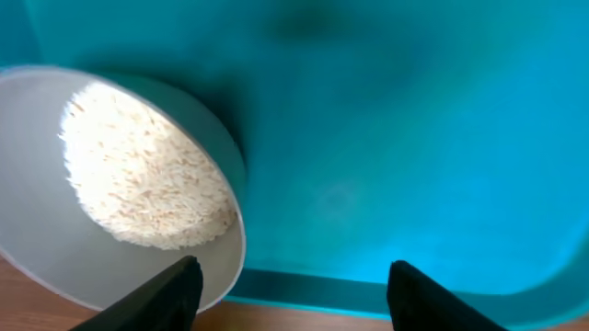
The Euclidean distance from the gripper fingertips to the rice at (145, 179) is 9.9 centimetres.
